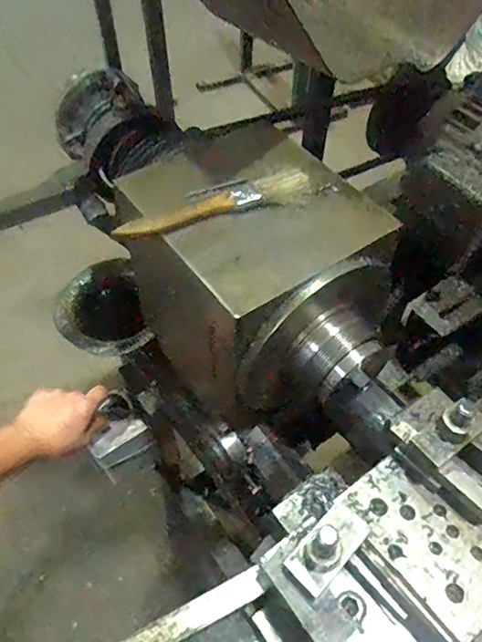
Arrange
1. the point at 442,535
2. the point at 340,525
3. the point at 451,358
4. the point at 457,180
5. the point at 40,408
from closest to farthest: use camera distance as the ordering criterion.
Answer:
the point at 340,525, the point at 442,535, the point at 457,180, the point at 40,408, the point at 451,358

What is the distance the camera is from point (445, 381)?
0.68 metres

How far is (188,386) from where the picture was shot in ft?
2.33

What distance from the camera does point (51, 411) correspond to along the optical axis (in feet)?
1.94

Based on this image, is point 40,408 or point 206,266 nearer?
point 206,266

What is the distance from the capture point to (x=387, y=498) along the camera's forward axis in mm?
362

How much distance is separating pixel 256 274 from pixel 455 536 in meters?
0.23

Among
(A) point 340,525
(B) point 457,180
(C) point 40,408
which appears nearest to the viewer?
(A) point 340,525

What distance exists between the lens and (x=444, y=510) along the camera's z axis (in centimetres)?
35.7

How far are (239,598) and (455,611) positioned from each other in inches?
5.40

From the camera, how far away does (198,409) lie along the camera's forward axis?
2.347 feet

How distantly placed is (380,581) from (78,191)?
45.4 centimetres

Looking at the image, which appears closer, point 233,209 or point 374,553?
point 374,553

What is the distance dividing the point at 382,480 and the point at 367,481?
11 mm

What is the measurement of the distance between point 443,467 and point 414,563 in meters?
0.07

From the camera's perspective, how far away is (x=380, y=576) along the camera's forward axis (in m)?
0.32

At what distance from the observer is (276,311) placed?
354 mm

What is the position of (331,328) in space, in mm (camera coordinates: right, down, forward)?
(67, 6, 379)

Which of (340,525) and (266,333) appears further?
(266,333)

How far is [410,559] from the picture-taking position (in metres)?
0.34

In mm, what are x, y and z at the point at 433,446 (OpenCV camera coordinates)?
(130, 85, 346)

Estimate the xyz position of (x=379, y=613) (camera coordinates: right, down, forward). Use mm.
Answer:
(86, 182, 319)

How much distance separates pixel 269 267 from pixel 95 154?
10.87 inches
